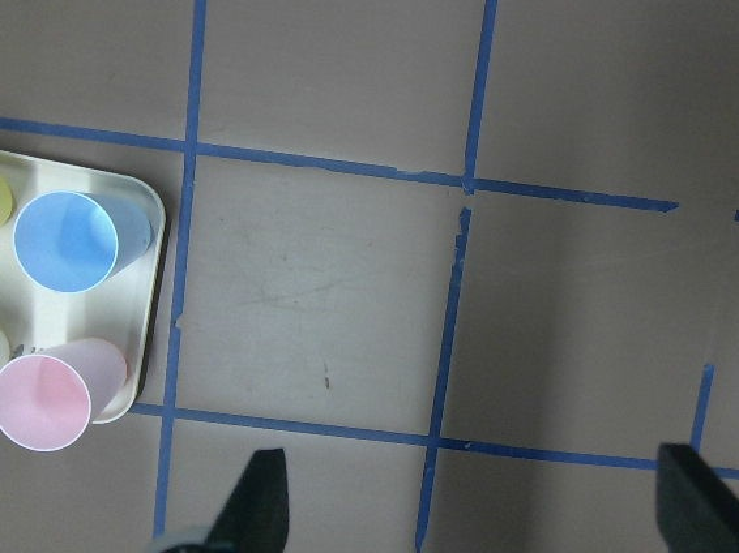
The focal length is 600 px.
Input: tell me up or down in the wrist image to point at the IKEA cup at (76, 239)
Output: Up
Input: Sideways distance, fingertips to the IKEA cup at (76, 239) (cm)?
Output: Left 29.4 cm
